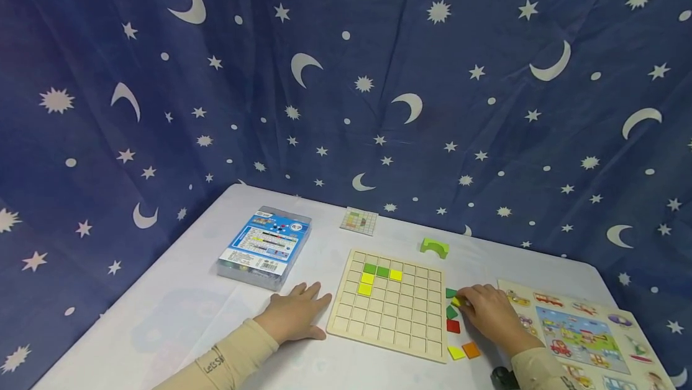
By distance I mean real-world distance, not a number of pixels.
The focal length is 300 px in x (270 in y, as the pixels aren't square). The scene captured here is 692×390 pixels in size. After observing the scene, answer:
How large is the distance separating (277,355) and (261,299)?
0.382 feet

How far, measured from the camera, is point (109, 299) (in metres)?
0.51

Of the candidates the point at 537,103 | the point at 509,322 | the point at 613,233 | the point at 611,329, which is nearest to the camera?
the point at 509,322

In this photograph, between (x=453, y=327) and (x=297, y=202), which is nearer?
(x=453, y=327)

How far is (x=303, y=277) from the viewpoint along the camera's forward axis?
61.5 centimetres

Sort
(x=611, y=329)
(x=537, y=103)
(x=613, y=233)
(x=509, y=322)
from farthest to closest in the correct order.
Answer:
1. (x=613, y=233)
2. (x=611, y=329)
3. (x=537, y=103)
4. (x=509, y=322)

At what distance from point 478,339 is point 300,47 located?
680 millimetres

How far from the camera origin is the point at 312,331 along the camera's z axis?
0.51m

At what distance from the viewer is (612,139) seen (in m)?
0.57

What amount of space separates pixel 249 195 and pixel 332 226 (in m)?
0.25

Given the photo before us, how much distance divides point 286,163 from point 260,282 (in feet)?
1.05

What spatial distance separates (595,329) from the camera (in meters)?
0.60

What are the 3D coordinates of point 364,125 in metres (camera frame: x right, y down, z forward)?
(0.039, -0.160, 0.619)

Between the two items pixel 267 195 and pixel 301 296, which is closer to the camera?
pixel 301 296

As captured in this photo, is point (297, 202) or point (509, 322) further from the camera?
point (297, 202)

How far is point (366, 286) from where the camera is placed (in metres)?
0.61

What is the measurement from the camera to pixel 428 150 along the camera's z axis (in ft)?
2.11

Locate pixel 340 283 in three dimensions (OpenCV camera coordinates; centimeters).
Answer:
(-1.2, 20.3, 61.2)

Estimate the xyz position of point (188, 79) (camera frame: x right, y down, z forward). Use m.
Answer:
(-0.311, -0.252, 0.601)

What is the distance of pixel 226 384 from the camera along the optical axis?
0.35 m

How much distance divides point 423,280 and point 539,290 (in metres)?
0.28

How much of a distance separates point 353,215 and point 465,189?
11.49 inches

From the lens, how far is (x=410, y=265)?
675 mm
